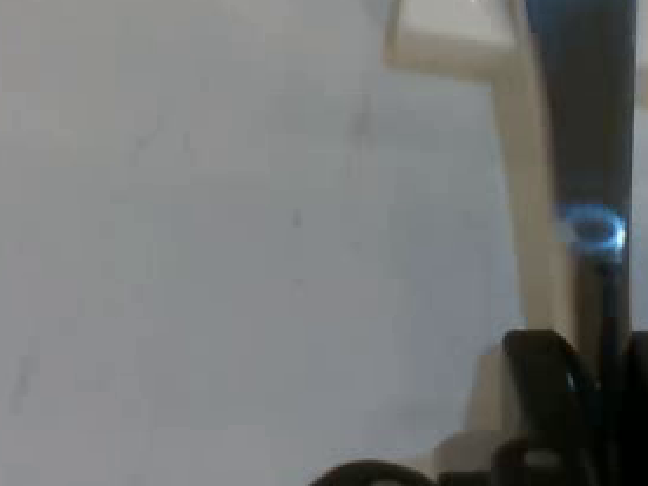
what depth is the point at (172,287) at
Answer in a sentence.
I'd estimate 229 millimeters.
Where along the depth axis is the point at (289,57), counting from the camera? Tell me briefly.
Looks like 230 millimeters.
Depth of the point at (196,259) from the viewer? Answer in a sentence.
Its depth is about 229 millimeters.
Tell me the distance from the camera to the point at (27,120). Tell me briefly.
Maybe 237 millimeters.
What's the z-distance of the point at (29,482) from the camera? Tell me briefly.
Maybe 229 millimeters.
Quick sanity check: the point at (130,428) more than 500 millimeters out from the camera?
no
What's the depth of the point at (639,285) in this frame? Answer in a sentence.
The point at (639,285) sits about 216 millimeters away.
